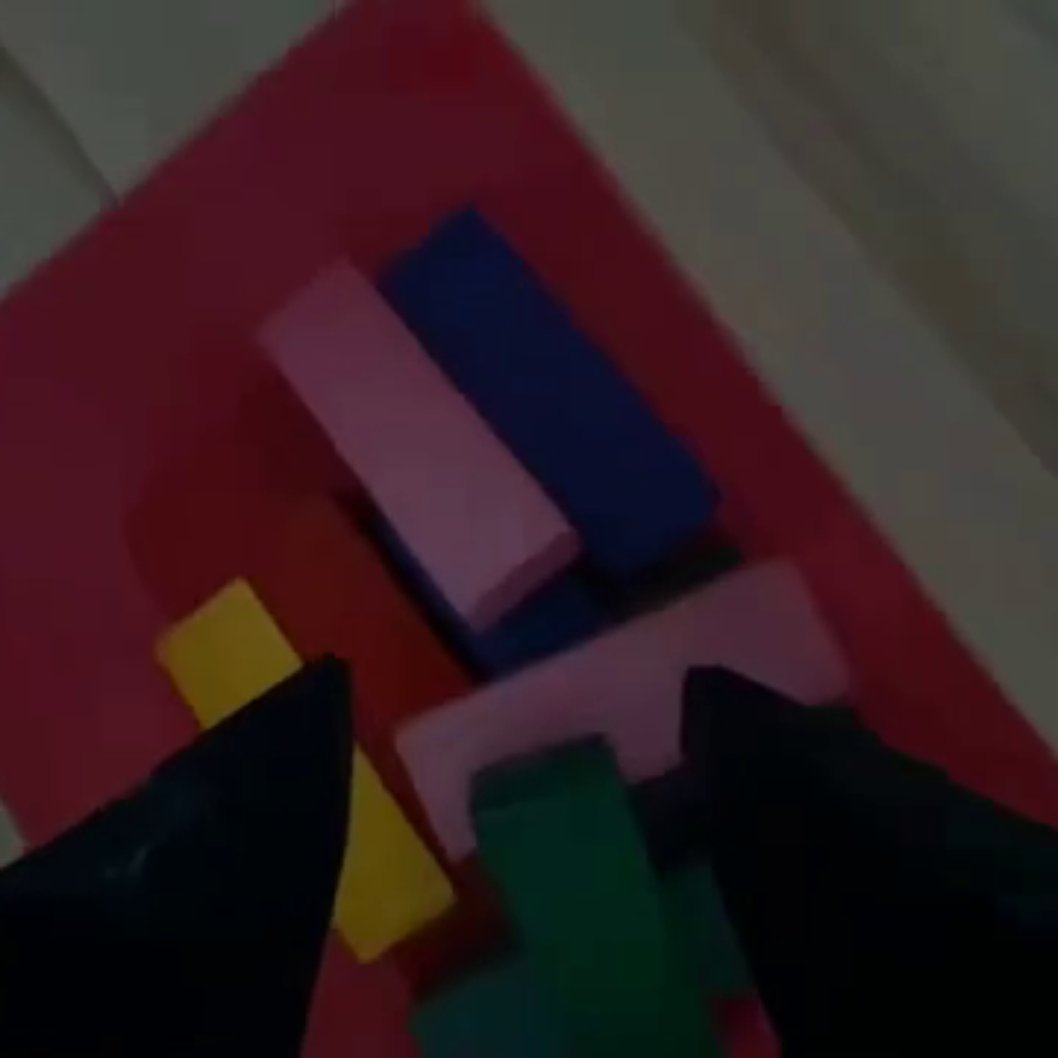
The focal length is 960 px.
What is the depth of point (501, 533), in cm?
16.1
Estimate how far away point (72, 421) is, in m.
0.17
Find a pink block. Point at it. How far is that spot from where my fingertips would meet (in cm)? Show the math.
Where the fingertips would meet: at (531, 697), depth ≈ 10.9 cm
Pink block: at (621, 706), depth ≈ 15.9 cm
Forward = object depth − fingertip depth = 15.9 − 10.9 = 5.0 cm
Right of the fingertips ≈ 2.0 cm
Down from the fingertips ≈ 1.0 cm
Total distance = √(forward² + right² + down²) = √(5.0² + 2.0² + 1.0²) = 5.5 cm
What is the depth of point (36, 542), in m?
0.18
